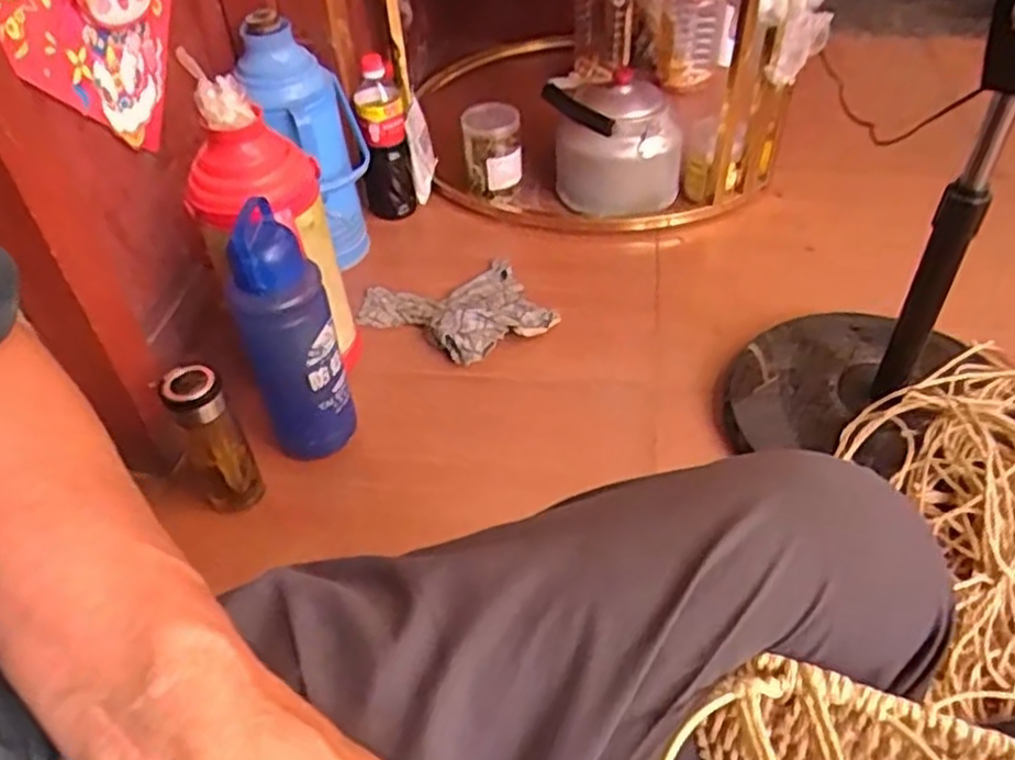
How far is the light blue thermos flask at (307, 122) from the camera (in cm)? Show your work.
Edge pixels: (243, 20), (369, 249)
Actual size ≈ 37.8 cm
Size in the image = √((369 - 243)² + (249 - 20)²) = 261 px
Focal length ≈ 790 px
Distance = focal length · actual size / size in the image = 790 · 37.8 / 261 = 114.4 cm
